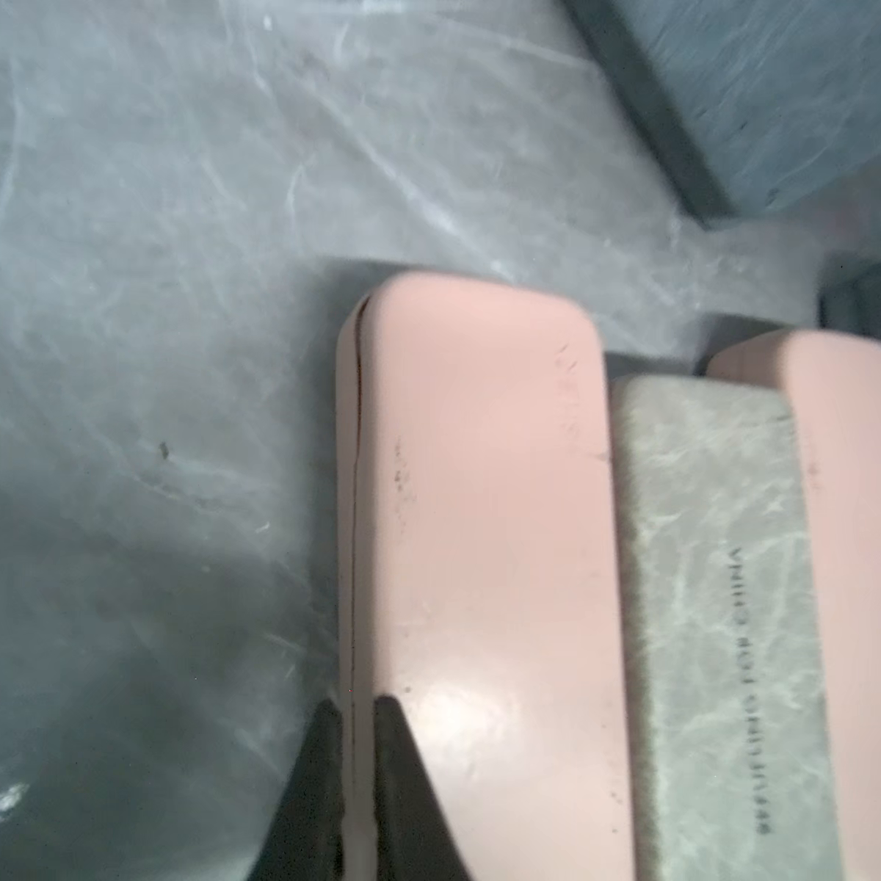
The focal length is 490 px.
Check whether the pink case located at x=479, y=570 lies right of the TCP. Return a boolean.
true
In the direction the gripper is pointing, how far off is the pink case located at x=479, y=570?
roughly 2.8 cm
